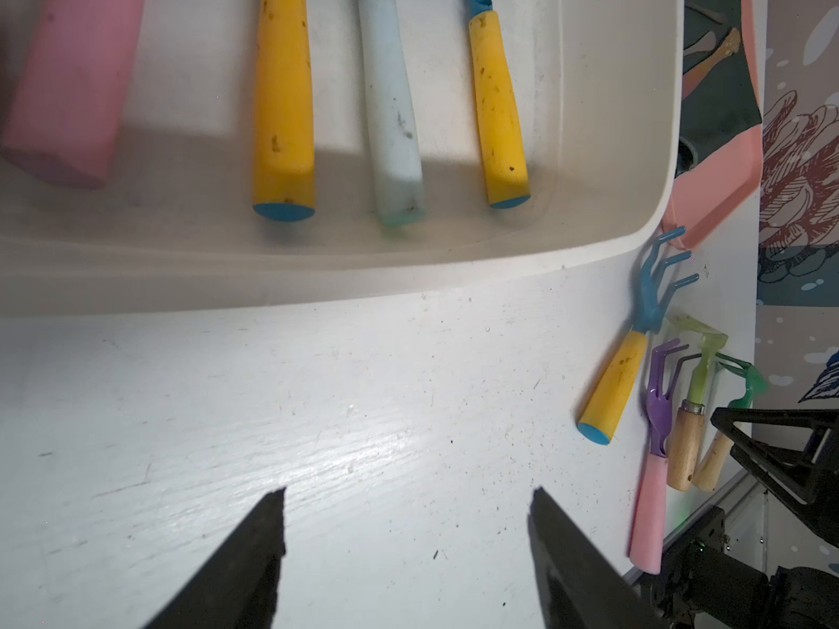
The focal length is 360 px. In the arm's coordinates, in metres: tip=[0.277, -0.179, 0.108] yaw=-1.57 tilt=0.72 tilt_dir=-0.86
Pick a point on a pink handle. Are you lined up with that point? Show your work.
Pink handle: pixel (648, 523)
Going straight down, the gripper lands at: (298, 408)
Offset right in the image ≈ 0.331 m
Offset up in the image ≈ -0.156 m
Image right, in the arm's axes = (cos(yaw), sin(yaw)) = (cos(-1.57), sin(-1.57)) = (0.001, -1.000)
Image up, in the arm's axes = (-sin(yaw), cos(yaw)) = (1.000, 0.001)
Move = offset right × image right + offset up × image up = 0.331 × (0.001, -1.000) + (-0.156) × (1.000, 0.001) = (-0.156, -0.331) m
Target = tip + move = (0.277, -0.179) + (-0.156, -0.331) = (0.121, -0.510) m
Distance to move = √((-0.156)² + (-0.331)²) = 0.366 m
Lined up (within 0.02 m)? 0.366 ≥ 0.02, so no
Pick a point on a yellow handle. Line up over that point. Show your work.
Yellow handle: pixel (606, 406)
Going straight down, the gripper lands at: (298, 408)
Offset right in the image ≈ 0.240 m
Offset up in the image ≈ -0.033 m
Image right, in the arm's axes = (cos(yaw), sin(yaw)) = (cos(-1.57), sin(-1.57)) = (0.001, -1.000)
Image up, in the arm's axes = (-sin(yaw), cos(yaw)) = (1.000, 0.001)
Move = offset right × image right + offset up × image up = 0.240 × (0.001, -1.000) + (-0.033) × (1.000, 0.001) = (-0.033, -0.240) m
Target = tip + move = (0.277, -0.179) + (-0.033, -0.240) = (0.244, -0.419) m
Distance to move = √((-0.033)² + (-0.240)²) = 0.242 m
Lined up before moving (within 0.02 m)? 0.242 ≥ 0.02, so no
